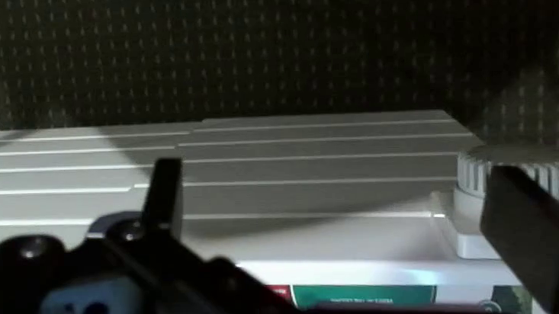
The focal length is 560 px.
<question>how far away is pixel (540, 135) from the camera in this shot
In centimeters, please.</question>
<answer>approx. 89.5 centimeters</answer>
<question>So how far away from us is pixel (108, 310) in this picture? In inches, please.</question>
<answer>approx. 4.5 inches</answer>
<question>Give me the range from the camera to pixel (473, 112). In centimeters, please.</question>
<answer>approx. 89.6 centimeters</answer>
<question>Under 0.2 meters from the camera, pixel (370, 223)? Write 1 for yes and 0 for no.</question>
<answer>0</answer>
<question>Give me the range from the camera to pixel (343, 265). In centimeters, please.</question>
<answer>approx. 30.6 centimeters</answer>
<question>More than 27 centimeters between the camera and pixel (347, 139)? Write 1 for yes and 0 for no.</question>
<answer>1</answer>
